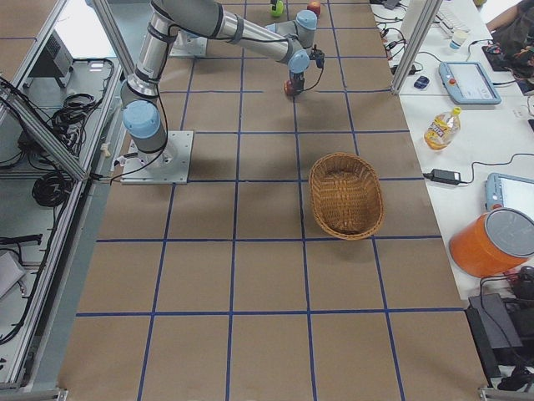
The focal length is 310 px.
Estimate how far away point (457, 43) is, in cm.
164.3
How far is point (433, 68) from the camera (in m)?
1.606
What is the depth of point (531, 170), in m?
1.285
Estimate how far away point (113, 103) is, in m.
2.312
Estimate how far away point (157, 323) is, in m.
0.931
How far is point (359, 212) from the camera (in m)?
1.089
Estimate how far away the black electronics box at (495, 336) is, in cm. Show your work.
Opposite edges: (472, 342), (518, 330)
Physical size ≈ 13.2 cm
Apparent size = √((518 − 472)² + (342 − 330)²) = 48 px
Distance = focal length × physical size ÷ apparent size = 310 × 13.2 ÷ 48 = 85.2 cm
